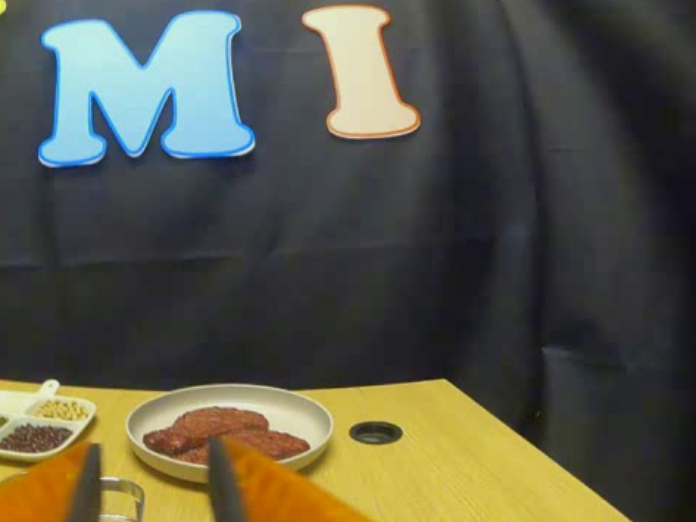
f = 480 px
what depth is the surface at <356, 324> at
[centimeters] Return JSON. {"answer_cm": 76.0}
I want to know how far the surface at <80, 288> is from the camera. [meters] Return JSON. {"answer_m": 0.625}
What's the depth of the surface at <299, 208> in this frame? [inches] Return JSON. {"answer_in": 28.8}
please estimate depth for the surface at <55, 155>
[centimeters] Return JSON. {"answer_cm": 60.9}
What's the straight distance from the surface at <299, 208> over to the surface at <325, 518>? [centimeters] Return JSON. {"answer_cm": 65.5}
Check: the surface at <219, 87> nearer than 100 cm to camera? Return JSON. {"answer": true}
